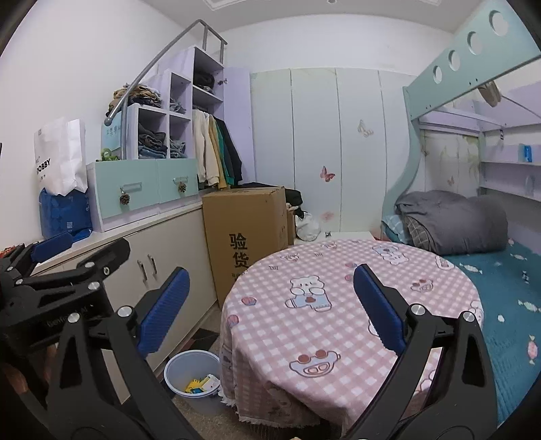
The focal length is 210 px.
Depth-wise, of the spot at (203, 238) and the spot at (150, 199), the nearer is the spot at (150, 199).
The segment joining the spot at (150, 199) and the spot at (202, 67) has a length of 4.2 ft.
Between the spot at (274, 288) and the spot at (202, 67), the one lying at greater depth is the spot at (202, 67).
